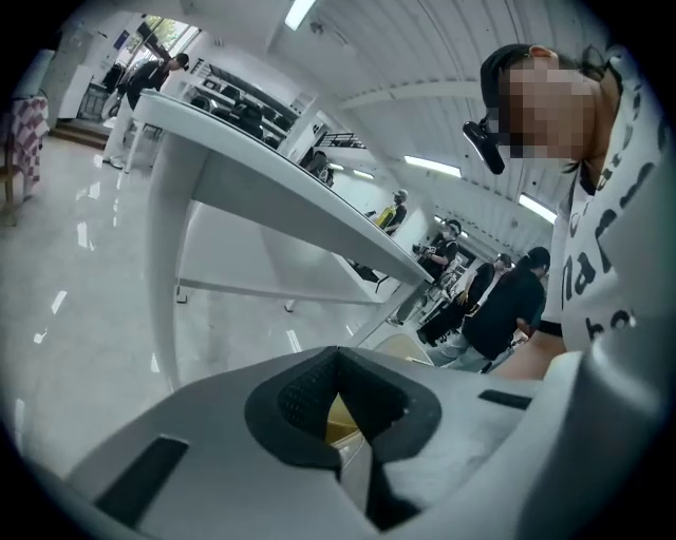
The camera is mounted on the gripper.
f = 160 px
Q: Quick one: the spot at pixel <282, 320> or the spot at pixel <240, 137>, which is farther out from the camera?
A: That would be the spot at pixel <282, 320>.
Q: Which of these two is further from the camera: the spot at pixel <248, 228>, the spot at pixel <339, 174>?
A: Looks like the spot at pixel <339, 174>.
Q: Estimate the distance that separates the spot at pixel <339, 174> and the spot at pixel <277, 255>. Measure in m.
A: It comes to 5.743 metres.
